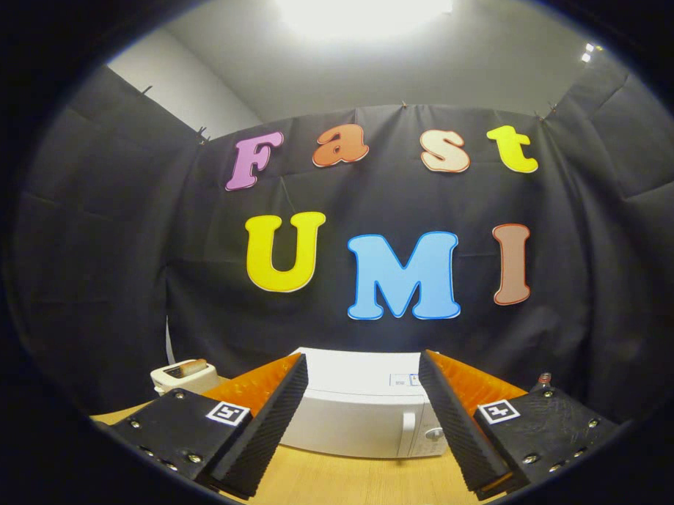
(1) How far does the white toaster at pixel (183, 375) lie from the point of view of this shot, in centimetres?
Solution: Approx. 47.6 cm
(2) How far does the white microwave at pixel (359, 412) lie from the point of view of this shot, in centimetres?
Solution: Approx. 33.2 cm
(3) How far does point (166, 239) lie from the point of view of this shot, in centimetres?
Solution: Approx. 88.7 cm
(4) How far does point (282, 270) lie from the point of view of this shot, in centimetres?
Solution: Approx. 78.8 cm
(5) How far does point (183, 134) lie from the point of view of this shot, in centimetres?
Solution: Approx. 96.0 cm
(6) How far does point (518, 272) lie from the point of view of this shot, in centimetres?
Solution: Approx. 60.7 cm
